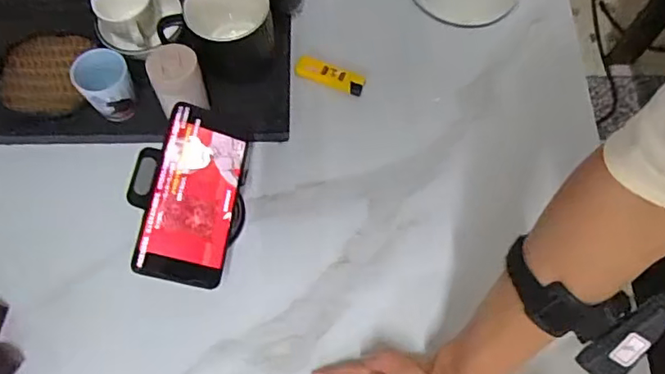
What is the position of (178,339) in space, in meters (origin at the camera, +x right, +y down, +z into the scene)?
(-0.148, 0.146, 0.536)

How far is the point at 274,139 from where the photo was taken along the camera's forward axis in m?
0.618

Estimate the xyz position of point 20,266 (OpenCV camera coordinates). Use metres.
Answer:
(-0.305, 0.078, 0.545)

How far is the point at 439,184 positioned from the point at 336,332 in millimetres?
194

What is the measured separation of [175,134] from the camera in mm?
513

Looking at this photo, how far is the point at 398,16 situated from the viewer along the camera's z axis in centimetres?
80.0

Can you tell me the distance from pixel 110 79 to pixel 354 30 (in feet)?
1.195

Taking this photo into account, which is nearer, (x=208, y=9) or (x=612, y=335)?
(x=612, y=335)

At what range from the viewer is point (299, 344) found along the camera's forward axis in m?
0.539

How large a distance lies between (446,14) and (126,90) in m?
0.380

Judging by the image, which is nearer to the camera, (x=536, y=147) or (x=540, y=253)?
(x=540, y=253)

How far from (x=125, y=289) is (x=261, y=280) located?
0.442ft

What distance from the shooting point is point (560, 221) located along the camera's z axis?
35.9cm

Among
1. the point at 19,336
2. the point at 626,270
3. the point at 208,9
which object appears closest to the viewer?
the point at 626,270

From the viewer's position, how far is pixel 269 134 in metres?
0.615

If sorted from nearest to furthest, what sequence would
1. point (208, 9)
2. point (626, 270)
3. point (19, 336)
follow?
point (626, 270)
point (19, 336)
point (208, 9)

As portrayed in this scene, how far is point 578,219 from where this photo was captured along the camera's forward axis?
0.351m

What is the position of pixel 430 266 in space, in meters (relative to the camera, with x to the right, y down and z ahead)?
(0.100, 0.081, 0.568)

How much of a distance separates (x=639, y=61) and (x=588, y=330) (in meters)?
1.481

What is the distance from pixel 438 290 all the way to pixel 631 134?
29.1 cm

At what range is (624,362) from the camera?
1.233 feet

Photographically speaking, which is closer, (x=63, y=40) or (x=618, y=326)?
(x=618, y=326)

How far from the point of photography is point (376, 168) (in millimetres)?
615
